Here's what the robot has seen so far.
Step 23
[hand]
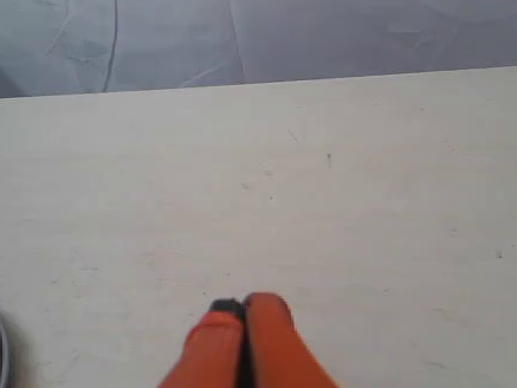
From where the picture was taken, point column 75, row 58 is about 87.4 cm away.
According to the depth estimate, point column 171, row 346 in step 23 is 36.5 cm from the camera.
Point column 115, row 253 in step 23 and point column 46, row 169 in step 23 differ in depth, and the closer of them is point column 115, row 253 in step 23.
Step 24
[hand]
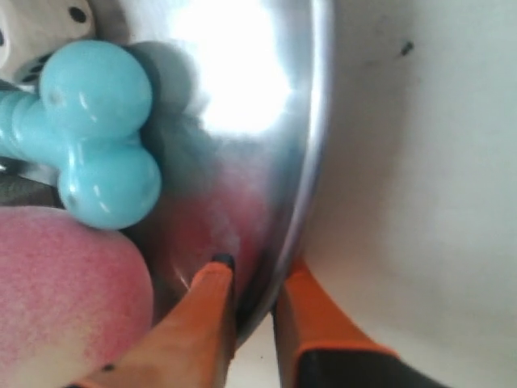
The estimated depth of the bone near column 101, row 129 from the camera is 10.3 cm.
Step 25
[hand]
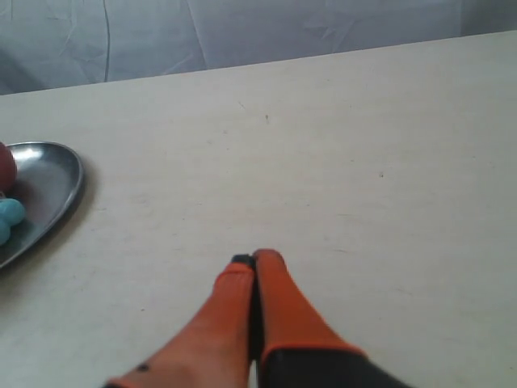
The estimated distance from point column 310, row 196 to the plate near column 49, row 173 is 32.2 cm.
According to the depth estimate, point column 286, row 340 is 7.3 cm from the camera.
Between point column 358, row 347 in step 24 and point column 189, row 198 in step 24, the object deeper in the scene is point column 189, row 198 in step 24.
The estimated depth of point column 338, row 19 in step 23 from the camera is 73.4 cm.
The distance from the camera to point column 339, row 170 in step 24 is 11.6 cm.
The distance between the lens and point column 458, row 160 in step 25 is 38.3 cm.
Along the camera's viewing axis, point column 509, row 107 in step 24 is 9.0 cm out.
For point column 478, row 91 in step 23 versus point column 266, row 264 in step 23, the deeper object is point column 478, row 91 in step 23.
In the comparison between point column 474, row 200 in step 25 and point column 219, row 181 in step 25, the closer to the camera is point column 474, row 200 in step 25.
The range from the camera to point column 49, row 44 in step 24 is 11.1 cm.
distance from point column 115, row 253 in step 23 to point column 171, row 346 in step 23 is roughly 11.5 cm
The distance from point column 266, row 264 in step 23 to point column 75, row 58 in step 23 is 59.4 cm.
